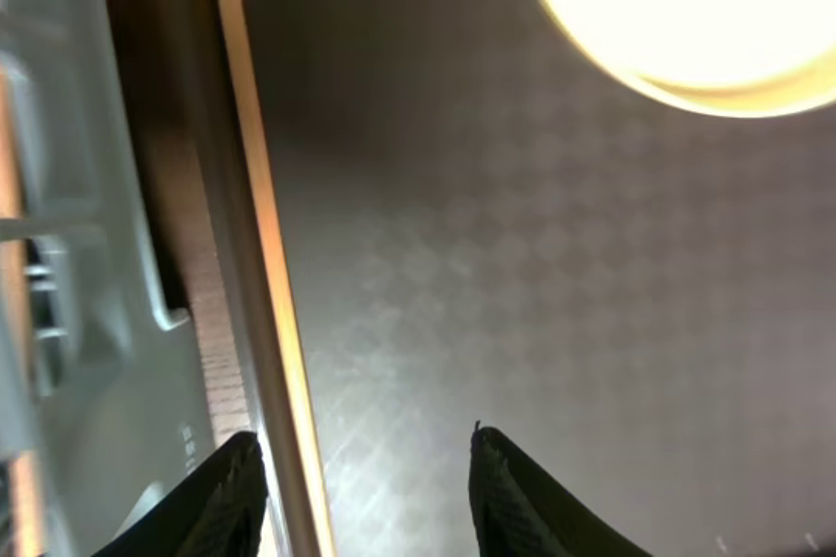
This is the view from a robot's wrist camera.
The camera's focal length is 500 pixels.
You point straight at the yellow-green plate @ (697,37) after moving 12.7 centimetres to the right and 7.1 centimetres up.
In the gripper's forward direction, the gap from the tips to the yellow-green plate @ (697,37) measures 13.6 centimetres.
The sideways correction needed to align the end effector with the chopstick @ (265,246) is 3.3 centimetres to the left.
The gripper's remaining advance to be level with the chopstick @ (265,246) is 9.6 centimetres.
